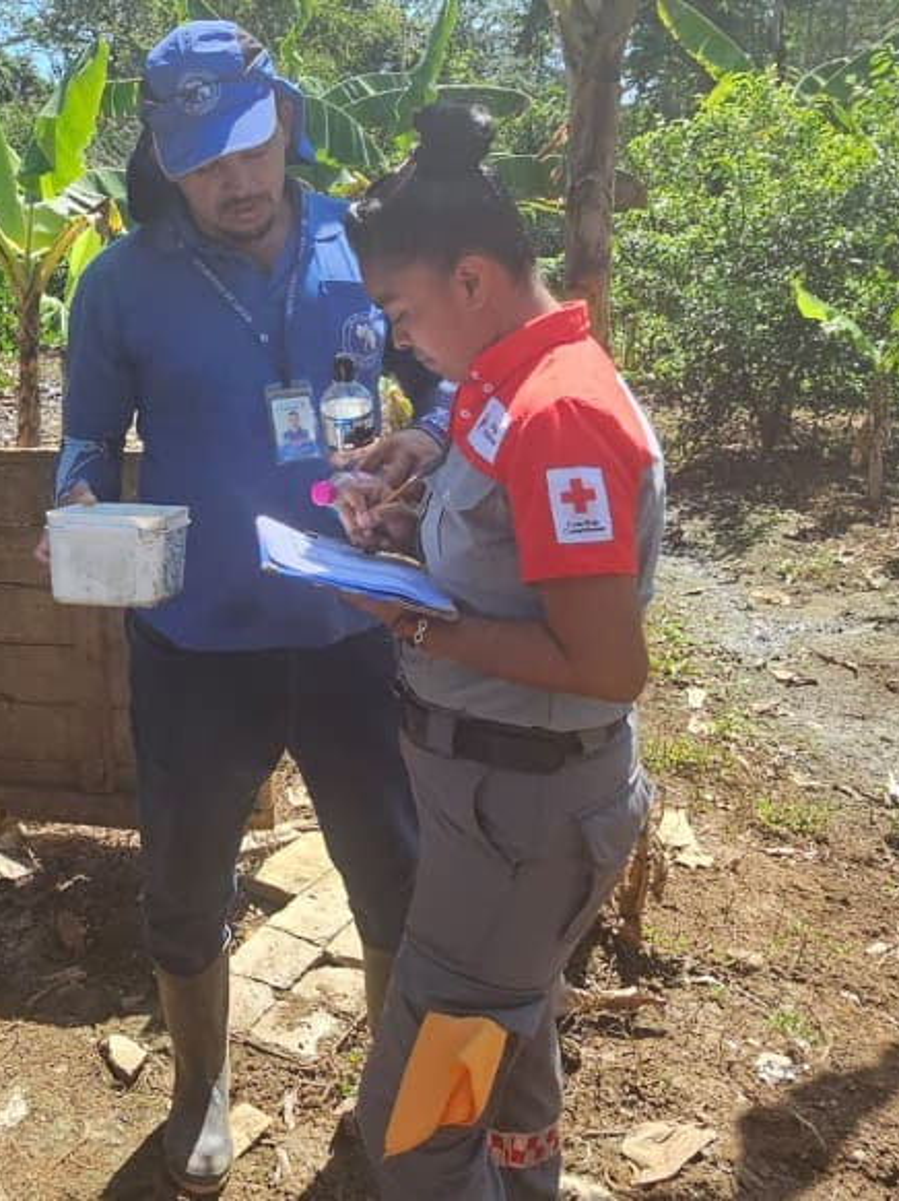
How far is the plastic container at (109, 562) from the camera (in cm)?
208.2
